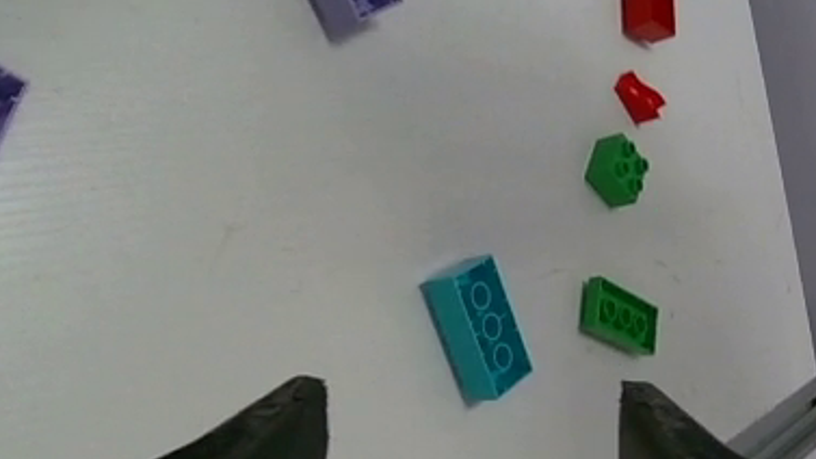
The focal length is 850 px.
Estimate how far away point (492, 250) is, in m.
0.446
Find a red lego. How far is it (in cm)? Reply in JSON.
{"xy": [648, 3], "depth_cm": 55.9}
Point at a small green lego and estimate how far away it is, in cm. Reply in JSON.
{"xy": [617, 169], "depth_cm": 50.9}
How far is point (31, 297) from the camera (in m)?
0.275
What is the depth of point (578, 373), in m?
0.493
